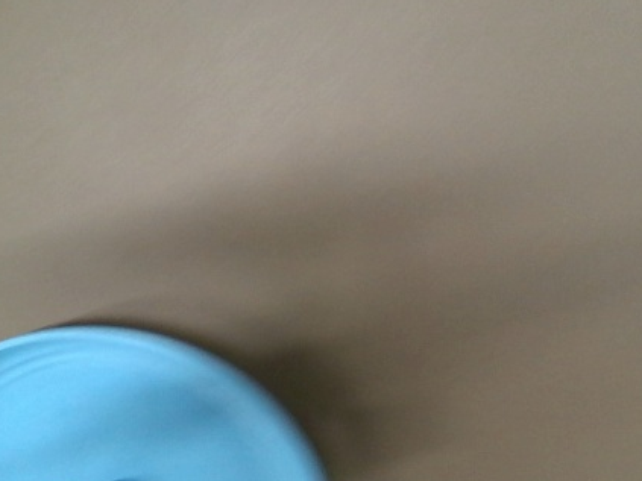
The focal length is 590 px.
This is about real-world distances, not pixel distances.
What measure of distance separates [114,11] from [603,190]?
213mm

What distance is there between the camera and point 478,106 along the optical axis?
0.249 meters

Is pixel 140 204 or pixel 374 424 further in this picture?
pixel 374 424

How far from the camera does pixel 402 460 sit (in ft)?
0.880

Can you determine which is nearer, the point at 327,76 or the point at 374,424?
the point at 327,76

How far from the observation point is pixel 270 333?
254mm

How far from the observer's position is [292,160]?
0.805 ft

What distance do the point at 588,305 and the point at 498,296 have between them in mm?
41

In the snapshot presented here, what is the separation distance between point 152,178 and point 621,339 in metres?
0.218

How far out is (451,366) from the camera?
26.4cm

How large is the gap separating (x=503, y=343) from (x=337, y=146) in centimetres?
11.4

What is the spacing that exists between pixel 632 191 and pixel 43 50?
0.249 meters

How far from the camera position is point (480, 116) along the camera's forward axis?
249mm

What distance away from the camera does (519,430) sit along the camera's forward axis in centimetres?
27.1

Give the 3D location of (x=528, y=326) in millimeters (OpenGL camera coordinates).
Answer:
(92, -39, -264)

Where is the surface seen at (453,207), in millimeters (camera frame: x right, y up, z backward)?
(56, 14, -254)

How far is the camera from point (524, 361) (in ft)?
0.874

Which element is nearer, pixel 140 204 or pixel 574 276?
pixel 140 204

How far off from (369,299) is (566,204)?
9.3cm

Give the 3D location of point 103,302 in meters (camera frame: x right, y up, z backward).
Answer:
(-0.093, -0.027, -0.246)

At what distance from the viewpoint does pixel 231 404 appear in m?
0.244
